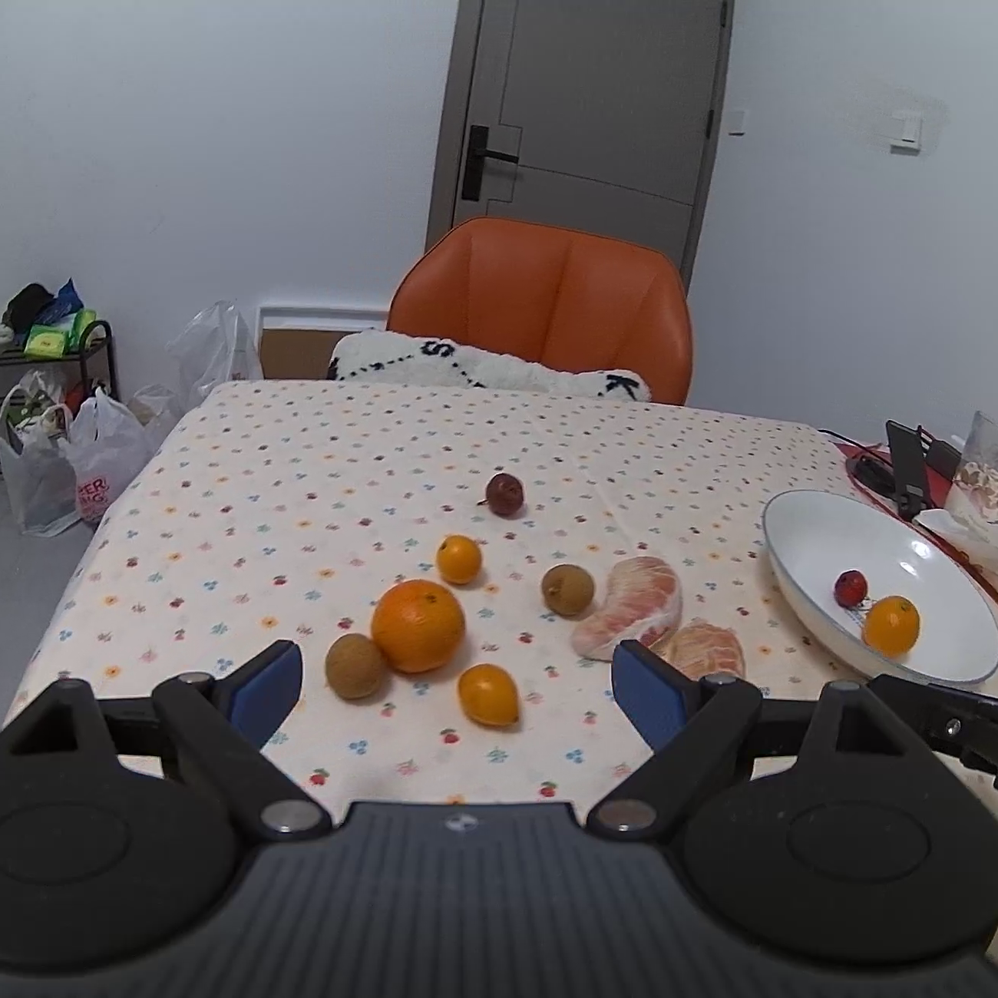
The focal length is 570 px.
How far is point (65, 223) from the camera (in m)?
1.285
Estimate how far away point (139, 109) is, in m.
1.157
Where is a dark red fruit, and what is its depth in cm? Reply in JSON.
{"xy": [850, 583], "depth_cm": 30.4}
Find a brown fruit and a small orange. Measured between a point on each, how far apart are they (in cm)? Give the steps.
Brown fruit: pixel (565, 587), depth ~ 28.2 cm
Small orange: pixel (416, 622), depth ~ 23.2 cm
Gap in the image plane ~ 7.1 cm
Depth gap = 28.2 - 23.2 = 5.0 cm
Total distance = sqrt(gap in the image plane**2 + depth gap**2) = sqrt(7.1**2 + 5.0**2) = 8.7 cm
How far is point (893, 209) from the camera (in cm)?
82.5
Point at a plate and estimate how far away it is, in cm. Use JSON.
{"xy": [821, 535], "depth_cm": 36.3}
